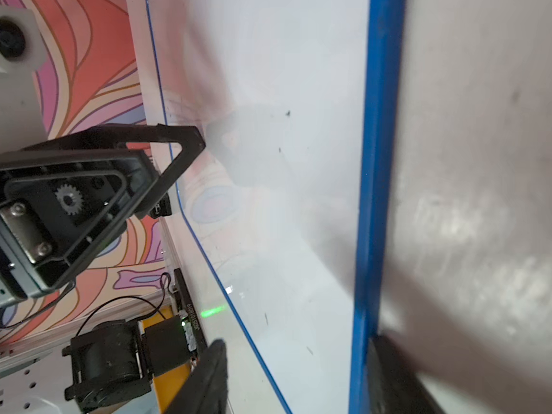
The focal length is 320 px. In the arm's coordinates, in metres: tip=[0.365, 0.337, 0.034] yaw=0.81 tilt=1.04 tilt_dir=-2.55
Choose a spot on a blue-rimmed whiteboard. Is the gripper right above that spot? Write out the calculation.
Blue-rimmed whiteboard: at (275, 4)
Spot straight below the gripper: (357, 329)
Gap right in the picture ≈ -0.032 m
Gap up in the picture ≈ 0.095 m
Picture right, in the arm's axes = (cos(yaw), sin(yaw)) = (cos(0.81), sin(0.81)) = (0.689, 0.724)
Picture up, in the arm's axes = (-sin(yaw), cos(yaw)) = (-0.724, 0.689)
Move = gap right * picture right + gap up * picture up = -0.032 * (0.689, 0.724) + 0.095 * (-0.724, 0.689) = (-0.091, 0.042) m
Goal = tip + move = (0.365, 0.337) + (-0.091, 0.042) = (0.274, 0.379) m
Distance to move = sqrt((-0.091)^2 + 0.042^2) = 0.100 m
Lined up (within 0.02 m)? 0.100 >= 0.02, so no
